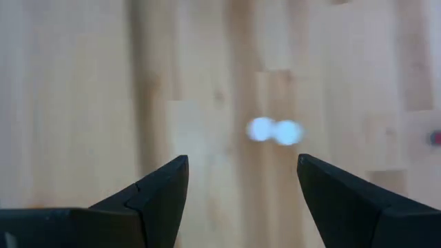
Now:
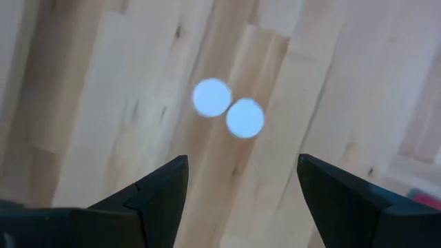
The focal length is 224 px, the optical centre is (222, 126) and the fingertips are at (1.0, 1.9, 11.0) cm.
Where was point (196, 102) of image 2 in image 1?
[253, 139]
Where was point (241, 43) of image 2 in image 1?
[259, 87]
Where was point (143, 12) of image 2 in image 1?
[191, 94]
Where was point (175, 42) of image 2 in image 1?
[218, 103]
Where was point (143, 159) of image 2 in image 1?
[227, 192]
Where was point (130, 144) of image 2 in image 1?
[215, 185]
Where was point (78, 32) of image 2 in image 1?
[156, 123]
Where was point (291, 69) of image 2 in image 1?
[299, 88]
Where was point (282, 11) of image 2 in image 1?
[276, 55]
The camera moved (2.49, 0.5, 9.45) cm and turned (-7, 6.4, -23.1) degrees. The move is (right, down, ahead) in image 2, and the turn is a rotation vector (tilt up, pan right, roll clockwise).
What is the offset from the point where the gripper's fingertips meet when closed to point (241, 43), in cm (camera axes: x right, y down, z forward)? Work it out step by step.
In image 1: (259, 87)
Lens distortion: small
Corrected for the turn = (259, 87) rotated by (7, -6.4, 23.1) degrees = (253, 73)
Shift in y = 73 − 43 = 30 px
Pixels from centre = 73 − 126 = -53 px
Depth = (focal length × move down − pixels from centre × move ahead) / shift = (224 × 0.5 − (-53) × 9.45) / 30 = (112 − (-500.85)) / 30 = 612.85 / 30 = 20.4 cm
Right of the camera = (x − centre x) × depth / focal length = (241 − 222) × 20.4 / 224 = 1.7 cm
Down from the camera = (y − centre y) × depth / focal length = (43 − 126) × 20.4 / 224 = -7.6 cm
Offset = (right, down, depth) − fingertips = (1.7, -7.6, 20.4) − (1.0, 1.9, 11.0) = (0.7, -9.5, 9.4) cm
Between the fingers? no
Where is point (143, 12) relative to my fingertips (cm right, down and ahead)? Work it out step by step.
In image 1: (191, 94)
Lens distortion: small
Corrected for the turn = (191, 94) rotated by (7, -6.4, 23.1) degrees = (186, 50)
Shift in x = 186 − 143 = 43 px
Pixels from centre = 186 − 222 = -36 px
Depth = (focal length × move right − pixels from centre × move ahead) / shift = (224 × 2.49 − (-36) × 9.45) / 43 = (557.76 − (-340.2)) / 43 = 897.96 / 43 = 20.9 cm
Right of the camera = (x − centre x) × depth / focal length = (143 − 222) × 20.9 / 224 = -7.4 cm
Down from the camera = (y − centre y) × depth / focal length = (12 − 126) × 20.9 / 224 = -10.6 cm
Offset = (right, down, depth) − fingertips = (-7.4, -10.6, 20.9) − (1.0, 1.9, 11.0) = (-8.4, -12.5, 9.9) cm
Between the fingers? no
